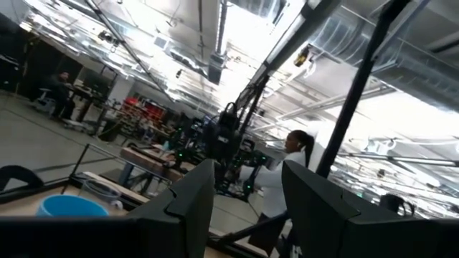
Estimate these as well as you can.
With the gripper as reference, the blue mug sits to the left.
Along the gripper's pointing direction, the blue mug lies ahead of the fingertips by 17.2 cm.
